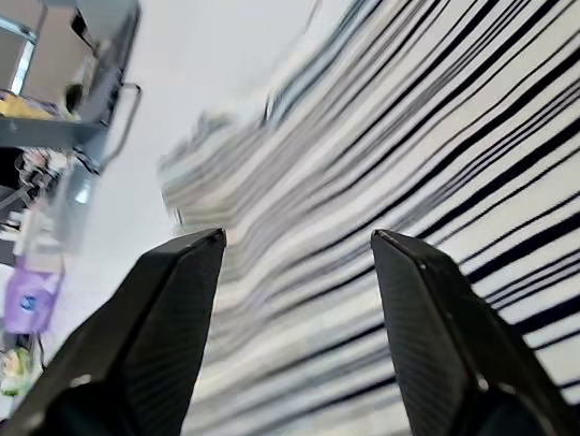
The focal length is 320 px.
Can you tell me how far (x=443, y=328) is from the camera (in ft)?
0.187

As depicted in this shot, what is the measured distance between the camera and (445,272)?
6.6 cm

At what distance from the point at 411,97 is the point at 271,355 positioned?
6.45 inches

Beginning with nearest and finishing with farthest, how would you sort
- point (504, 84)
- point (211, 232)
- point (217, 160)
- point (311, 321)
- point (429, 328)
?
point (429, 328), point (211, 232), point (504, 84), point (311, 321), point (217, 160)

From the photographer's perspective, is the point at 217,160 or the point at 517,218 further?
the point at 217,160

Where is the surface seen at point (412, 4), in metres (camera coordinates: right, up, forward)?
(0.068, 0.118, 0.179)

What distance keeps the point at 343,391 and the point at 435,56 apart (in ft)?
0.553

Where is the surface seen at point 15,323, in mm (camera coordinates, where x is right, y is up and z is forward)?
(-468, -181, 575)

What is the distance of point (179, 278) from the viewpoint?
0.071m

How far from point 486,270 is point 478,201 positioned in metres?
0.028

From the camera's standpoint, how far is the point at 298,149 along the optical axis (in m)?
0.225

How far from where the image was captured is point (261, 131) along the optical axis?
10.46 inches

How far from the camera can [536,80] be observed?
12.0 centimetres

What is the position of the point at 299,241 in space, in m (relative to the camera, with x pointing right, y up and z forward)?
(0.006, -0.014, 0.200)

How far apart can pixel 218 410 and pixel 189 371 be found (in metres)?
0.174

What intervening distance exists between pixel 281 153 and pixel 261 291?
100 mm

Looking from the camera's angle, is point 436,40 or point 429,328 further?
point 436,40

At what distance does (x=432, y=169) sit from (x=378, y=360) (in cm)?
8.9

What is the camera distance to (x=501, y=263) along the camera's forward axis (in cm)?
11.5

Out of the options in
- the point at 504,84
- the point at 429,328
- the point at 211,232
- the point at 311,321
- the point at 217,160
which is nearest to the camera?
the point at 429,328

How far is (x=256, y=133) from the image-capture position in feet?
0.883

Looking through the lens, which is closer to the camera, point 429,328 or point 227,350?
point 429,328

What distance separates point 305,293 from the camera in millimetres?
185
